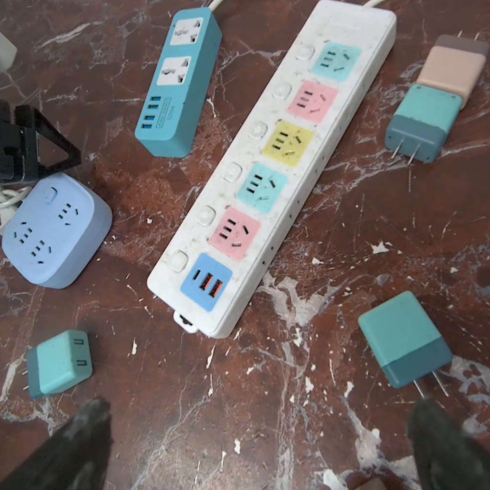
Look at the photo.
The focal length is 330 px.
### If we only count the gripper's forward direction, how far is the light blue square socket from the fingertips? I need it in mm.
227

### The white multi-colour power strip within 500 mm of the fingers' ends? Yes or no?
Yes.

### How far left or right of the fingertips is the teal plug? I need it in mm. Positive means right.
-163

